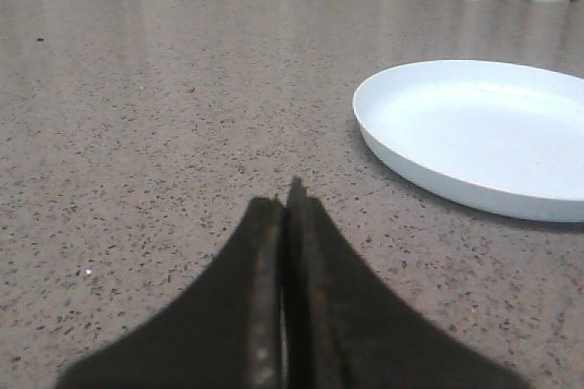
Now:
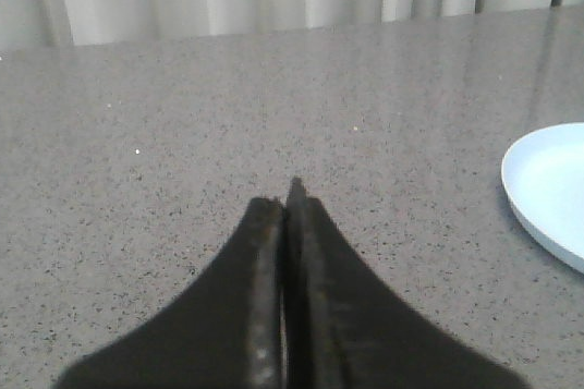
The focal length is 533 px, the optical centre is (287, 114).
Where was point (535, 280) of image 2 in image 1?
out of view
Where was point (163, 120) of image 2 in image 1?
[222, 54]
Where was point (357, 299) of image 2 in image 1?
on the gripper
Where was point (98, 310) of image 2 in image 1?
[129, 198]
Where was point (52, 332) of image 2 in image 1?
[73, 212]
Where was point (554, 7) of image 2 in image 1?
out of view
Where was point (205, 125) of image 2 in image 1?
[266, 61]
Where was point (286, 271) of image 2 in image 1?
on the gripper
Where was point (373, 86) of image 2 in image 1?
[456, 48]
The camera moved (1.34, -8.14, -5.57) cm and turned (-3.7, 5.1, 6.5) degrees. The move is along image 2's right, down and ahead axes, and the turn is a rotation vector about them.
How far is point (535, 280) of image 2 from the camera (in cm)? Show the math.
In image 1: out of view, so can't triangulate
Estimated depth ≈ 32.7 cm
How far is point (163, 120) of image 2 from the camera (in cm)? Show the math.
In image 1: (222, 54)
Lens distortion: small
Corrected for the turn = (222, 54) rotated by (3.7, -5.1, -6.5) degrees = (164, 28)
Parallax in y = 28 - 120 = -92 px
Pixels from centre = 28 - 114 = -86 px
Depth = (focal length * move down - pixels from centre * move ahead) / parallax = (533 * (-8.14) - (-86) * (-5.57)) / (-92) = (-4338.62 - 479.02) / (-92) = -4817.64 / (-92) = 52.4 cm
